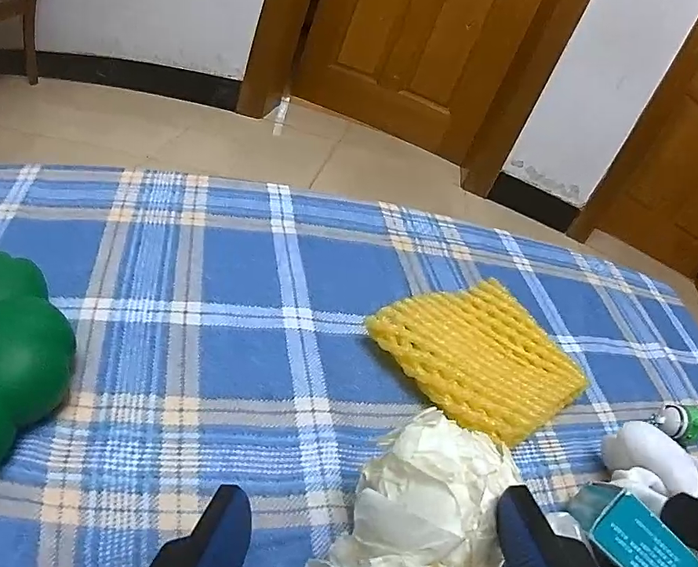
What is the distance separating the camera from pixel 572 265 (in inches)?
12.55

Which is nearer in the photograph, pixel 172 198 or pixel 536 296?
pixel 172 198

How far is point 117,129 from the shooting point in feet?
4.670

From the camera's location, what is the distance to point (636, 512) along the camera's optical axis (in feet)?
0.373

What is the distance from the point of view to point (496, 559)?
99 millimetres

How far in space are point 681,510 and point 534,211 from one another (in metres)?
1.710

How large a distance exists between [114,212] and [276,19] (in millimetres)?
1527

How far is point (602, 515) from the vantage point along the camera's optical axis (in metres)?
0.118

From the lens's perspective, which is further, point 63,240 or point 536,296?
point 536,296

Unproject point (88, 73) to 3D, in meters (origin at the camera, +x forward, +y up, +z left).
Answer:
(1.633, 0.901, 1.054)

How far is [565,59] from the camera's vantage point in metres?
1.357

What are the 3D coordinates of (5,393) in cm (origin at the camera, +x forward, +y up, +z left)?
(11.7, -2.8, 10.5)

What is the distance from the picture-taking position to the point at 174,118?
1.551 meters

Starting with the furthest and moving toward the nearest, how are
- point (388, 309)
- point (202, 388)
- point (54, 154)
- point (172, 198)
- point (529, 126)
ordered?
1. point (529, 126)
2. point (54, 154)
3. point (172, 198)
4. point (388, 309)
5. point (202, 388)

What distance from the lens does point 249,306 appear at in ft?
0.653

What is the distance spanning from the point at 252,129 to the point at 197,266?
5.006 feet

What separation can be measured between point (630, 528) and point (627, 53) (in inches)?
65.68

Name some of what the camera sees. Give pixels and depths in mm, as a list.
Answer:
- crumpled paper ball (431, 525): 98 mm
